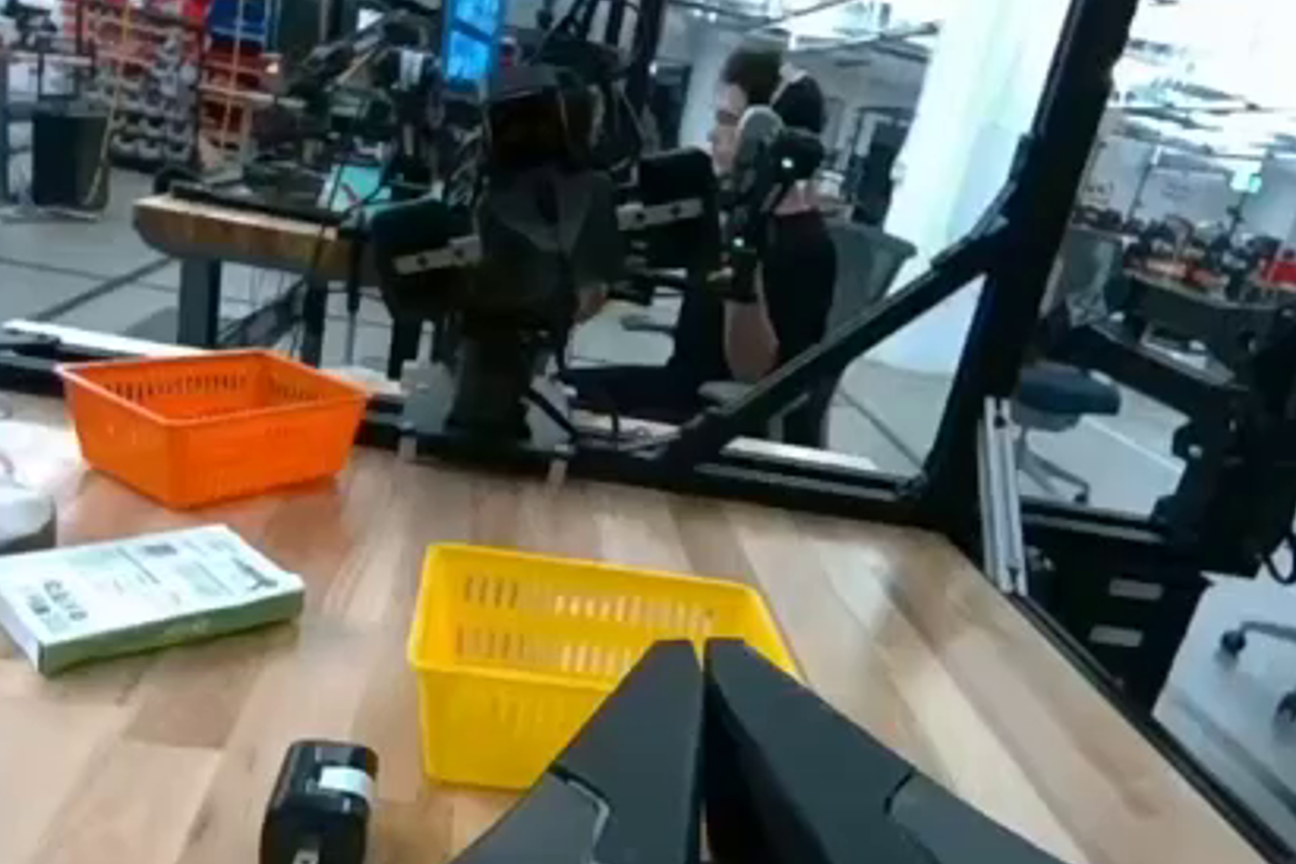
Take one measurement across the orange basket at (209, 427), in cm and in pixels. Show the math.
Actual size: about 16.5 cm
Edges: (80, 440), (359, 415)
Size in the image = sqrt((359 - 80)^2 + (440 - 415)^2) = 280 px
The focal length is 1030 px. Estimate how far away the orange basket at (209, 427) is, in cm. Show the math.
Depth = focal length * actual size / size in the image = 1030 * 16.5 / 280 = 60.7 cm
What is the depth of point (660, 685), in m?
0.09
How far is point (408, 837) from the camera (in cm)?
36.9
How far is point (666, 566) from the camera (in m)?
0.66
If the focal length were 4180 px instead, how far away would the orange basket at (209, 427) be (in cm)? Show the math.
Depth = focal length * actual size / size in the image = 4180 * 16.5 / 280 = 246.3 cm
